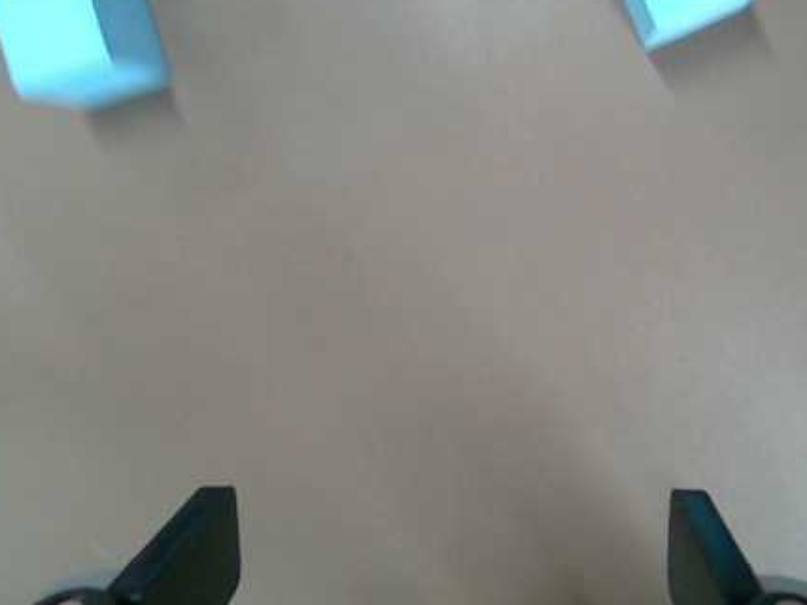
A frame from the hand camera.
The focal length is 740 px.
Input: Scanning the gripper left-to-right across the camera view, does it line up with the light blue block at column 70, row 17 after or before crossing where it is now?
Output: before
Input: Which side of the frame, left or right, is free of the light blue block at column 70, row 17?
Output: right
